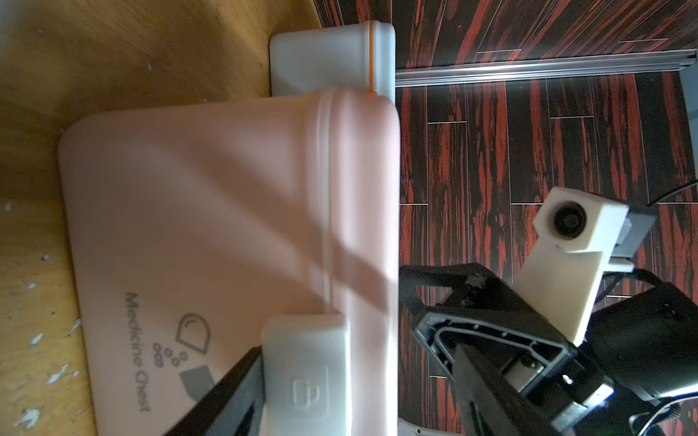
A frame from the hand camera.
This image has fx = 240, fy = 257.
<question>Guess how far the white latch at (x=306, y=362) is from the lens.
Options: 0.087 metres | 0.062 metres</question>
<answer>0.087 metres</answer>
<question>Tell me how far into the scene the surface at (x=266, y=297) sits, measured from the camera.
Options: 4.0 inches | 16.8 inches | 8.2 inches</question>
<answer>4.0 inches</answer>
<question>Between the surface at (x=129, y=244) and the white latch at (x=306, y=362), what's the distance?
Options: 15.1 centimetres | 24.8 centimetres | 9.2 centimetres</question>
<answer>9.2 centimetres</answer>
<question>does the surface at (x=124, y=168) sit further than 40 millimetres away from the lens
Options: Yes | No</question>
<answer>Yes</answer>
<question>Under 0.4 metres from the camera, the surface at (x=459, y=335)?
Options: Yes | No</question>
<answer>Yes</answer>
